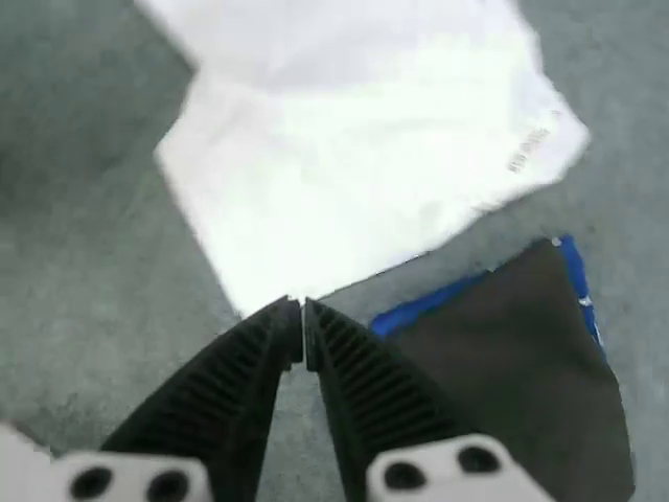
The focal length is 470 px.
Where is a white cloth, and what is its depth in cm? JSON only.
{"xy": [347, 131], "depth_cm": 24.7}
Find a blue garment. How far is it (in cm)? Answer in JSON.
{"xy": [402, 316], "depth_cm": 26.0}
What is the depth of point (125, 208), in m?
0.234
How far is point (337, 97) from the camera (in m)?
0.241
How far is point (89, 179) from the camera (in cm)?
22.7
